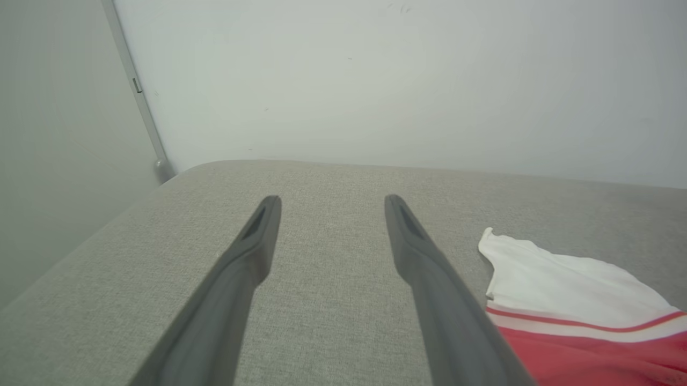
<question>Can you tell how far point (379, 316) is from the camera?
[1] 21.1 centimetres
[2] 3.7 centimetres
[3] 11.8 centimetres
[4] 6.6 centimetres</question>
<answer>1</answer>
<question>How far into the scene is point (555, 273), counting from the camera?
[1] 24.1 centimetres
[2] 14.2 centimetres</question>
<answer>1</answer>
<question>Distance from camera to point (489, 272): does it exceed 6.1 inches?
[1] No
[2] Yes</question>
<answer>2</answer>
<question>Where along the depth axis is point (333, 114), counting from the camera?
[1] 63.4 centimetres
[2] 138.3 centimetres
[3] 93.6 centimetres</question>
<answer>1</answer>
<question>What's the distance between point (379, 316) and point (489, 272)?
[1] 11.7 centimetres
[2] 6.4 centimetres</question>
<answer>1</answer>
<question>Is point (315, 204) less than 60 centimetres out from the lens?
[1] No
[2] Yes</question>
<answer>2</answer>
